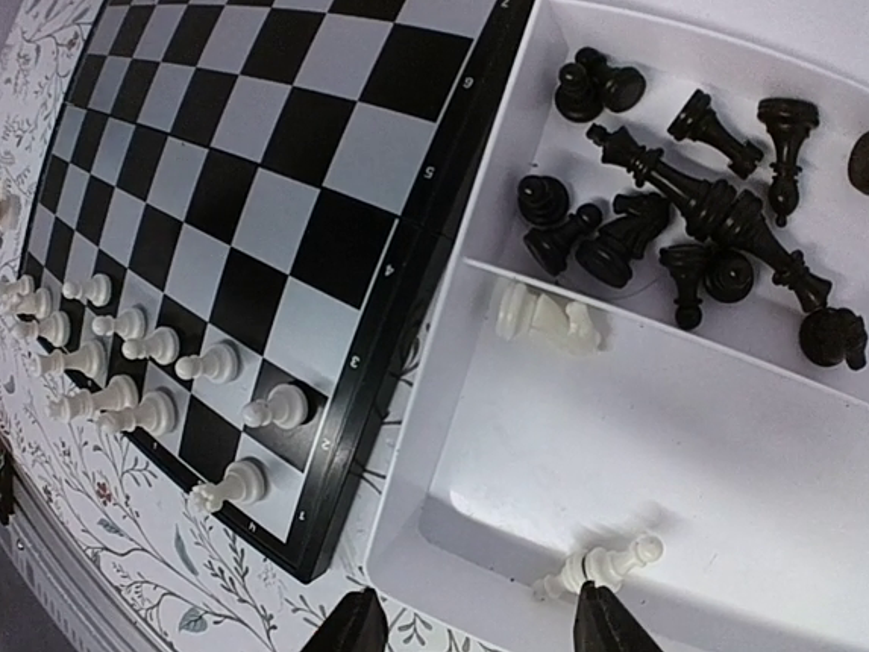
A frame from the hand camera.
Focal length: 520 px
Question for the scene: gripper goes 20cm ahead in its facing direction — is the white pawn near <287, 408> still beyond it?
A: Yes
B: No
B
what's the side-to-side gap from the fingers to the white two-compartment tray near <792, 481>
A: right by 10.0cm
B: left by 10.0cm
A
Report the distance the board near <263, 155> lies ahead of the fingertips along the gripper's heading.
A: 12.4cm
B: 18.2cm
C: 8.4cm
D: 26.9cm
A
Determine whether the white pawn near <287, 408> is positioned to the right of the gripper in the frame.
A: No
B: Yes
A
How far forward is the white two-compartment tray, measured from the fingertips along where the gripper points?
A: 4.4cm
B: 1.3cm
C: 0.7cm
D: 2.4cm
A
Before grasping the board near <263, 155>, what lateral and vertical alignment move is needed?
A: right by 7.7cm / up by 7.9cm
B: left by 7.7cm / down by 7.9cm
C: right by 7.7cm / down by 7.9cm
D: left by 7.7cm / up by 7.9cm
D
